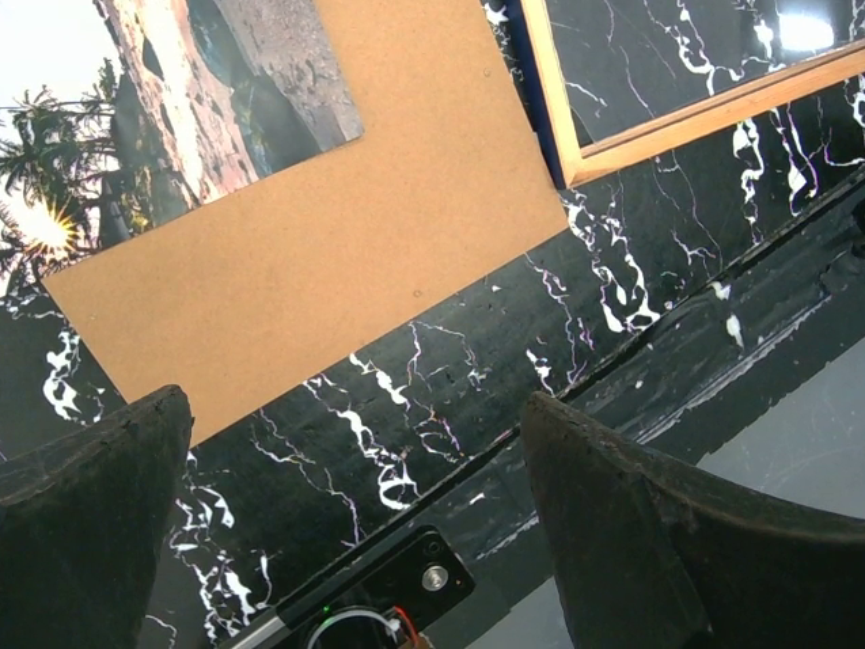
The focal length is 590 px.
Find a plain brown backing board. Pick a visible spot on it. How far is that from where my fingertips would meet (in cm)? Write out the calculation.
Where the fingertips would meet: at (353, 398), depth ≈ 14.9 cm
Plain brown backing board: at (231, 302), depth ≈ 35.4 cm
Ahead = object depth - fingertip depth = 35.4 - 14.9 = 20.5 cm
Right of the fingertips ≈ -7.7 cm
Down from the fingertips ≈ -3.4 cm
Straight-line distance = √(ahead² + right² + down²) = √(20.5² + (-7.7)² + (-3.4)²) = 22.2 cm
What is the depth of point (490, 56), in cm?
35.8
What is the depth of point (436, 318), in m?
0.39
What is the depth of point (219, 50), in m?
0.32
